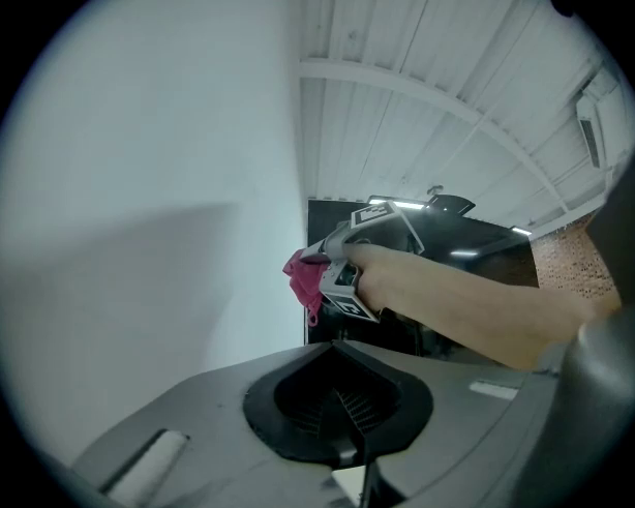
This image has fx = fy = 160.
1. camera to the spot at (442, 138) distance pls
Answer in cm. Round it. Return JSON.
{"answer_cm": 108}
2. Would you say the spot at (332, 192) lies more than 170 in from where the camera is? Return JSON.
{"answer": false}
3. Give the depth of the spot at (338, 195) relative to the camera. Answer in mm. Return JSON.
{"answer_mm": 2156}
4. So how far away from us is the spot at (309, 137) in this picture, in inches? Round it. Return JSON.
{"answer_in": 52}
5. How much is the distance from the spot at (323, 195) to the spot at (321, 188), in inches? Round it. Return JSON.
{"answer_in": 5}
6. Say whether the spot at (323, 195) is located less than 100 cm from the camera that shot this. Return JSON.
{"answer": false}
